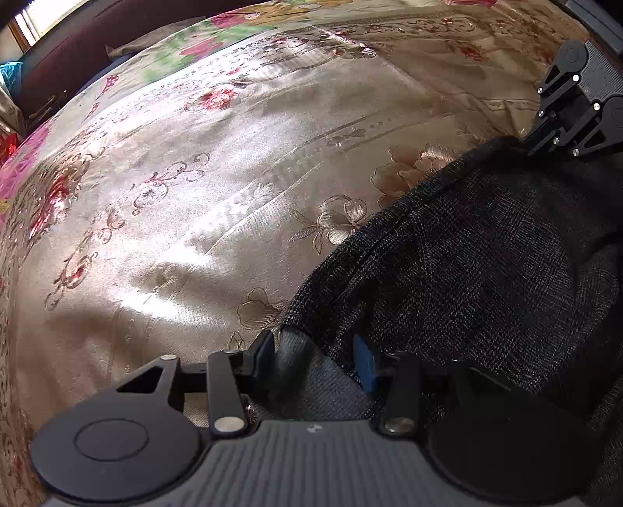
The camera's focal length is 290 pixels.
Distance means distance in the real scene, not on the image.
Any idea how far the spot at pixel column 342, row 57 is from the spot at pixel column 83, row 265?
About 391mm.
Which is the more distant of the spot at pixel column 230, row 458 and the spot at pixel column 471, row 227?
The more distant is the spot at pixel column 471, row 227.
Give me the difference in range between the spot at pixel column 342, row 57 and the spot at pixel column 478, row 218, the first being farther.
I'd say 131mm.
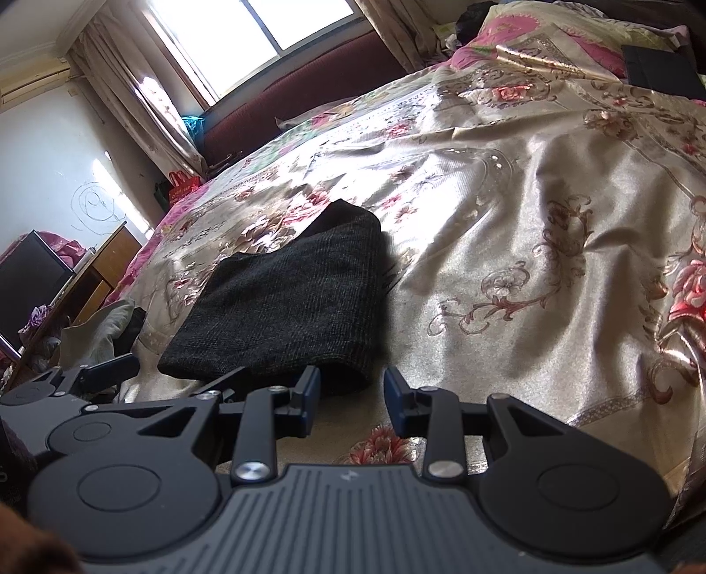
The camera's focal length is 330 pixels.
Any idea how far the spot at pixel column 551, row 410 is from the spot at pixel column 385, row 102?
About 899mm.
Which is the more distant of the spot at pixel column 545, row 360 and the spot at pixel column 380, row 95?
The more distant is the spot at pixel column 380, row 95.
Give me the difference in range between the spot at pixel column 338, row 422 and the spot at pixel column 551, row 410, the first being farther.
I'd say 80mm.
